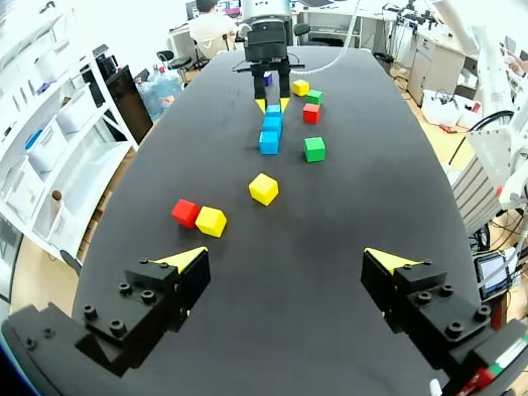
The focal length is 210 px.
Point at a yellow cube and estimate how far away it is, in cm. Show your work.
Pixel: (265, 189)
Edges: (253, 181), (274, 196)
Apparent size = √((274 - 253)² + (196 - 181)²) = 26 px
True size ≈ 3.9 cm
Depth = focal length × true size / apparent size = 210 × 3.9 / 26 = 31.5 cm
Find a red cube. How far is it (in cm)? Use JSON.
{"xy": [184, 212], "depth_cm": 28.3}
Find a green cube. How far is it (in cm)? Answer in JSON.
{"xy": [313, 144], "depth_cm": 35.9}
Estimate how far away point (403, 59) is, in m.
2.083
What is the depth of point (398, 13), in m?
1.601
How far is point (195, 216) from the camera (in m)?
0.293
